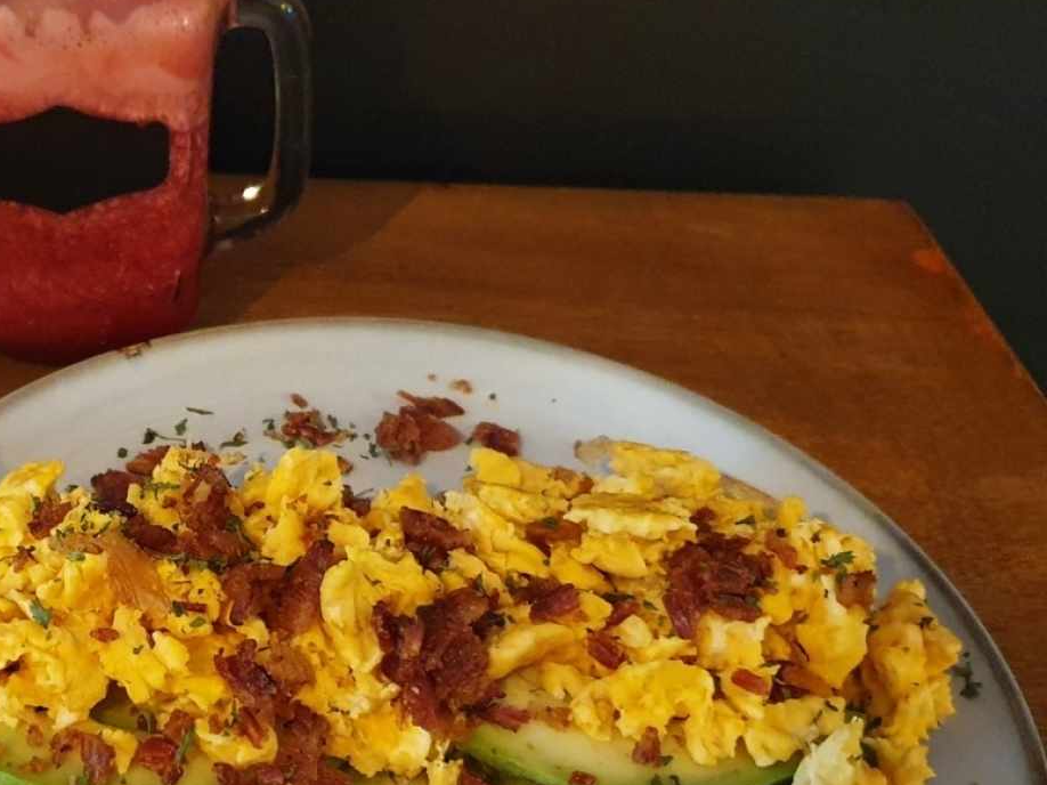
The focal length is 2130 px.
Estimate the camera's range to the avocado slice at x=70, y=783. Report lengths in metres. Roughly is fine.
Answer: ~0.44 metres
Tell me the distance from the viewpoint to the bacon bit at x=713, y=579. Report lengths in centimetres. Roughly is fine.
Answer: ~46 centimetres
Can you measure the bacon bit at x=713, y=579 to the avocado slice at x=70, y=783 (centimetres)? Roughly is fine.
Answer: ~14 centimetres
